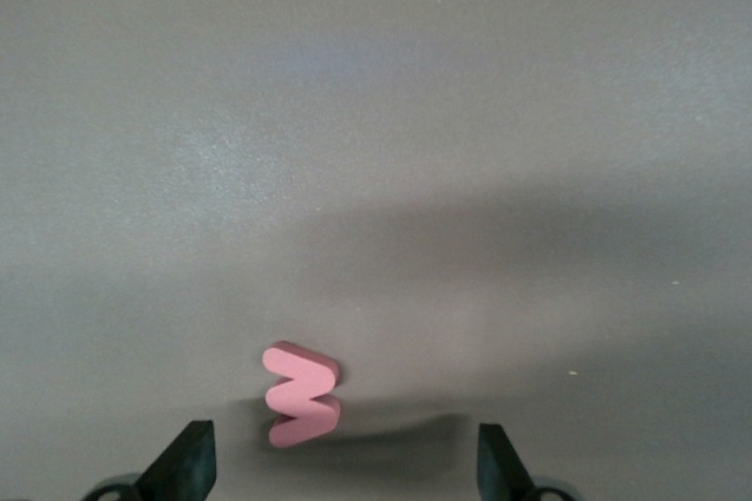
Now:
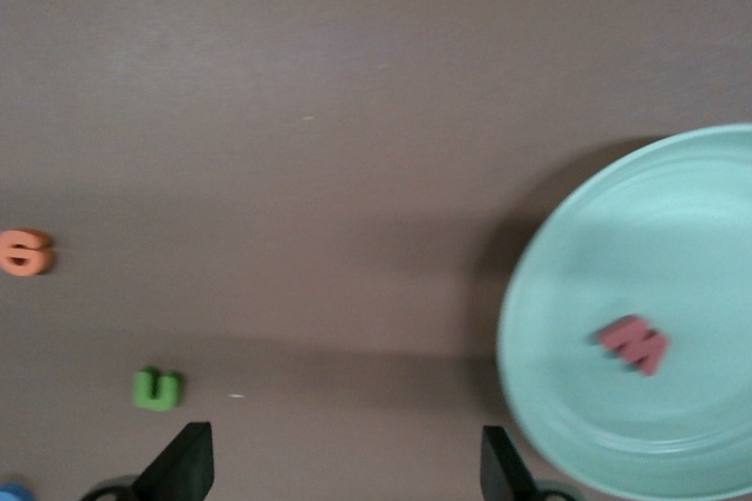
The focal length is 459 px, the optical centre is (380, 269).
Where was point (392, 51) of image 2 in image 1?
[690, 261]
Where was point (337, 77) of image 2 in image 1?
[610, 312]
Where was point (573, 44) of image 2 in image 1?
out of view
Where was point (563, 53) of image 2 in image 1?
out of view
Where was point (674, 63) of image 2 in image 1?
out of view
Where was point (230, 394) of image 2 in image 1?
out of view
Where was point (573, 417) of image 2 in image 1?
out of view
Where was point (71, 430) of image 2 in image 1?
out of view
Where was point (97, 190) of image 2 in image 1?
out of view
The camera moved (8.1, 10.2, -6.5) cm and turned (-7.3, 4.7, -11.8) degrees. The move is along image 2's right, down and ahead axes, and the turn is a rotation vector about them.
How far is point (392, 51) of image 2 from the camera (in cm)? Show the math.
In image 1: (690, 261)
Lens distortion: small
Corrected for the turn = (690, 261) rotated by (7.3, -4.7, 11.8) degrees = (640, 261)
Parallax in x = 640 - 392 = 248 px
Pixels from centre = 640 - 380 = 260 px
Depth = (focal length * move right - pixels from centre * move ahead) / parallax = (459 * 8.1 - 260 * (-6.5)) / 248 = (3717.9 - (-1690)) / 248 = 5407.9 / 248 = 21.8 cm
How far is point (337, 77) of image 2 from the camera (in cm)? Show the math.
In image 1: (610, 312)
Lens distortion: small
Corrected for the turn = (610, 312) rotated by (7.3, -4.7, 11.8) degrees = (556, 294)
Parallax in x = 556 - 337 = 219 px
Pixels from centre = 556 - 380 = 176 px
Depth = (focal length * move right - pixels from centre * move ahead) / parallax = (459 * 8.1 - 176 * (-6.5)) / 219 = (3717.9 - (-1144)) / 219 = 4861.9 / 219 = 22.2 cm
